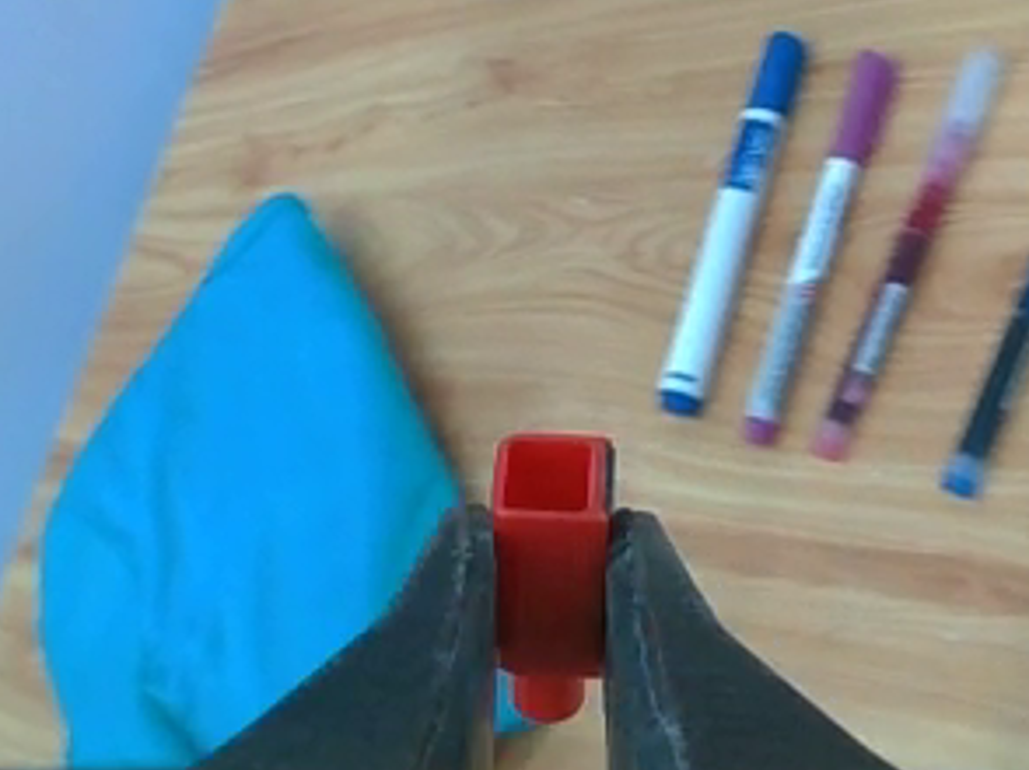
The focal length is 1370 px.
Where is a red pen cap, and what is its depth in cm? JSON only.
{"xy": [869, 96], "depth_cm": 45.9}
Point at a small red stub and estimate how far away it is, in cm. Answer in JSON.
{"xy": [551, 474], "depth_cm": 14.0}
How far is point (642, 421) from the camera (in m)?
0.482
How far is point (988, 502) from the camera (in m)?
0.385
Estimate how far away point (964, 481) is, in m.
0.386
